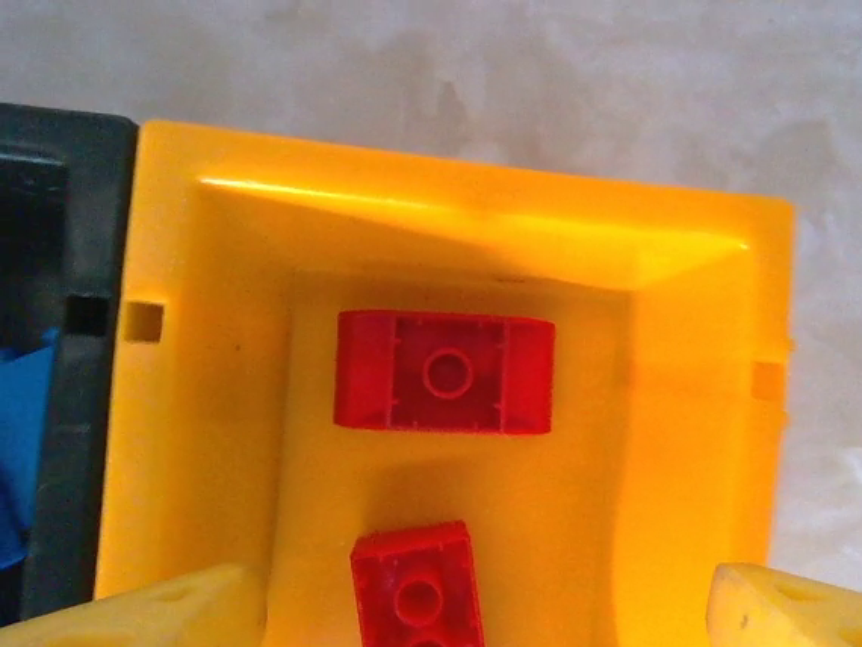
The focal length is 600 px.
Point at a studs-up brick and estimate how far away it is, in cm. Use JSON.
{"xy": [424, 628], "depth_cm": 15.4}
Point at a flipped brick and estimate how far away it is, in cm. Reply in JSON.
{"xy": [443, 372], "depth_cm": 16.1}
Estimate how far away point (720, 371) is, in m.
0.123
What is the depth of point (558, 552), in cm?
18.1
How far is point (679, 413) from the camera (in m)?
0.138
